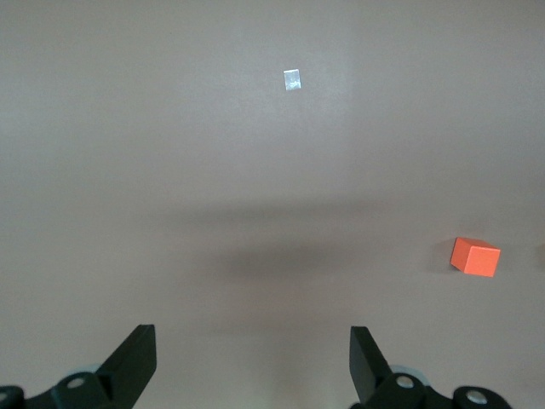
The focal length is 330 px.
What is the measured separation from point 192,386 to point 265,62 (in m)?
0.61

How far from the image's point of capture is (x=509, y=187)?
0.56 meters

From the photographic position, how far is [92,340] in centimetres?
62.6

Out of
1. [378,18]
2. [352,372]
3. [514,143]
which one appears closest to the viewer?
[352,372]

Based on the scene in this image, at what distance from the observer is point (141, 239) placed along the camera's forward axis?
0.58 meters

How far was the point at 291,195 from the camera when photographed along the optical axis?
1.849 ft

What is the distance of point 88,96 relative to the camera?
533 millimetres

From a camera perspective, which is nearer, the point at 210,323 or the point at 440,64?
the point at 440,64

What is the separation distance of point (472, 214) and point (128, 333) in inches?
26.07

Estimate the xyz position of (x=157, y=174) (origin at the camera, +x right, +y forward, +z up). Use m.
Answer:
(-0.199, 0.559, 0.058)

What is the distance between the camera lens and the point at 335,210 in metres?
0.57

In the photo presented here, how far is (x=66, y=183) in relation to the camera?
0.56 metres

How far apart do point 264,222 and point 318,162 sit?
13.8 cm

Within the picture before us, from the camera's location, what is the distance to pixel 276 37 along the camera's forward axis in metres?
0.51

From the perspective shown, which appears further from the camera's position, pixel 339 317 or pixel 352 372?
pixel 339 317

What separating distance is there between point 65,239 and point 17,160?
0.15m

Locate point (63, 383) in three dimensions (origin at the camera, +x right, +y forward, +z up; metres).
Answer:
(-0.067, 0.103, -0.055)
